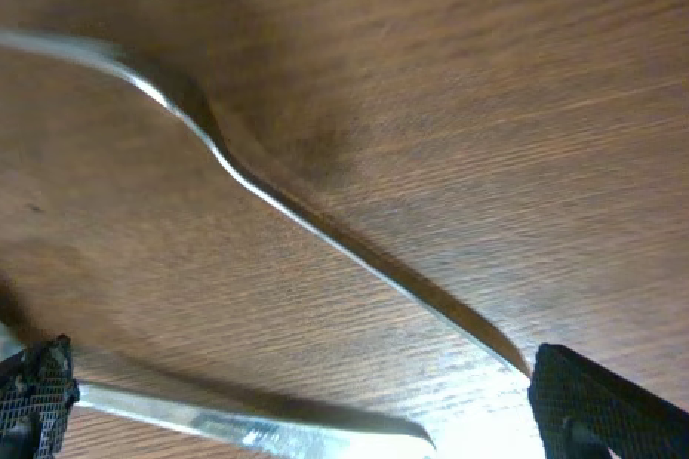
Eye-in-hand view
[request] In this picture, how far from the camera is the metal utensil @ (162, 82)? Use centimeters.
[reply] 14.5 centimeters from the camera.
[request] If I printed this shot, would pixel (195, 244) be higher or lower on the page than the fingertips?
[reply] Pixel (195, 244) is higher in the shot.
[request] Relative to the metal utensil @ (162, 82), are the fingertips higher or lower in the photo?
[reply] In the photo, the fingertips appear lower than the metal utensil @ (162, 82).
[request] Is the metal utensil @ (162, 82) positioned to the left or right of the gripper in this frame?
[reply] Should be left.
